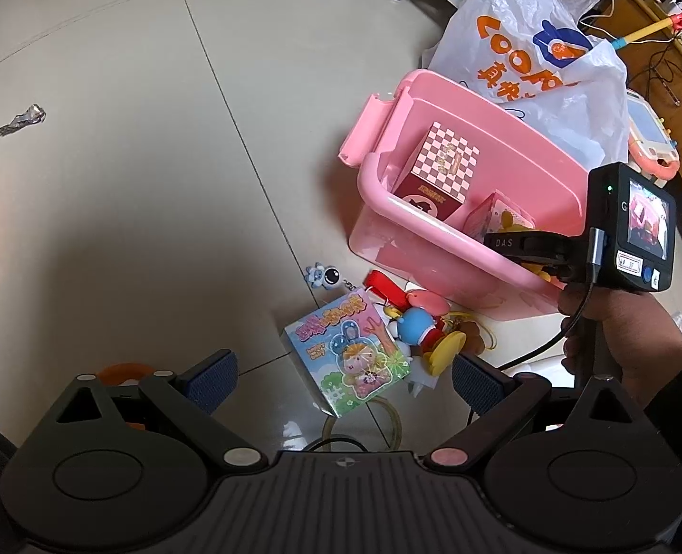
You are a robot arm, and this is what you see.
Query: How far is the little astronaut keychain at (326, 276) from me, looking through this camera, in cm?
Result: Approx. 37.3 centimetres
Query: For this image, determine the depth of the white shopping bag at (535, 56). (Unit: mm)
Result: Approx. 356 millimetres
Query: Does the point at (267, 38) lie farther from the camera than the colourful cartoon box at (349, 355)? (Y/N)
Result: Y
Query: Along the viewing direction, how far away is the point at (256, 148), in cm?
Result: Approx. 42.0 centimetres
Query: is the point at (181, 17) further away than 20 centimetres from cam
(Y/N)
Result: Y
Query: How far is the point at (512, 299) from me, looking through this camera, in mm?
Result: Approx. 335 millimetres
